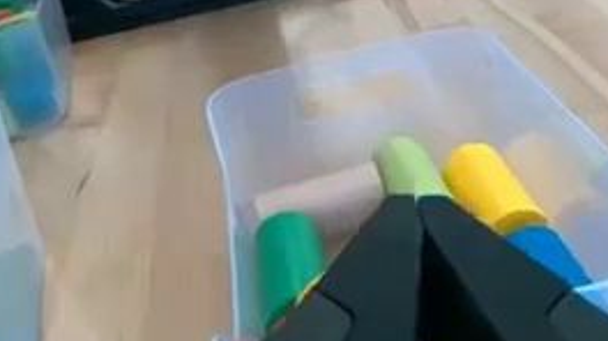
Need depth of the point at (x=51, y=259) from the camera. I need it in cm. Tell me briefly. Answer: Along the camera's viewing axis, the point at (x=51, y=259) is 41.8 cm out.
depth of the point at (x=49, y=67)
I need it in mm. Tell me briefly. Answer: Measured from the camera, the point at (x=49, y=67) is 562 mm away.
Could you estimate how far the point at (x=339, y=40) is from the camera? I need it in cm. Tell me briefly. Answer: The point at (x=339, y=40) has a depth from the camera of 60.4 cm.
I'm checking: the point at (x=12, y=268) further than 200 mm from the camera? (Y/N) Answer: Y
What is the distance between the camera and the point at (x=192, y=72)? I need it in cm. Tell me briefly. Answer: From where the picture was taken, the point at (x=192, y=72) is about 61.0 cm away.
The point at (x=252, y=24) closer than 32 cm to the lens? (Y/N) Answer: N
